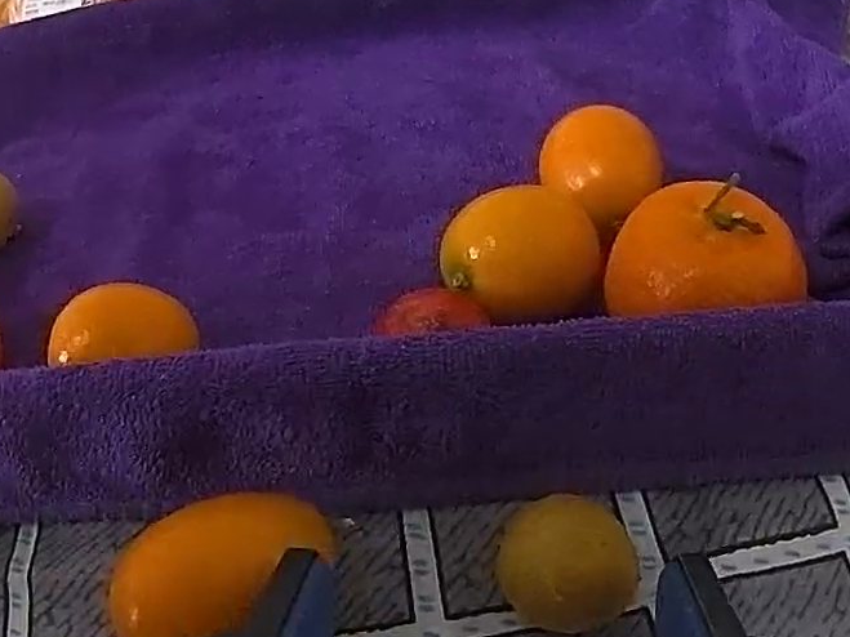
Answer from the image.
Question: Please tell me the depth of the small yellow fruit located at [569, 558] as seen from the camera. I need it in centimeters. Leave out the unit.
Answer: 12.8

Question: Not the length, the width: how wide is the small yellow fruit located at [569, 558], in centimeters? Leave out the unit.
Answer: 2.4

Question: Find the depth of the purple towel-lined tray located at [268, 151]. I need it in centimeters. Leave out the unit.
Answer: 23.6

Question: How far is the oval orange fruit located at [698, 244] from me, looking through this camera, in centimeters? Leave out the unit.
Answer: 15.0

